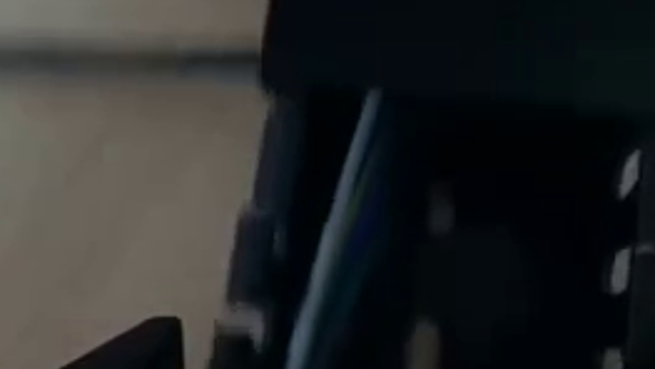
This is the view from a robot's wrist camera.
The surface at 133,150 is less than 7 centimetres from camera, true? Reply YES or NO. NO.
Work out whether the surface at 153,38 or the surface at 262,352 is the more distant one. The surface at 153,38.
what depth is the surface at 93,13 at 15.6 centimetres.
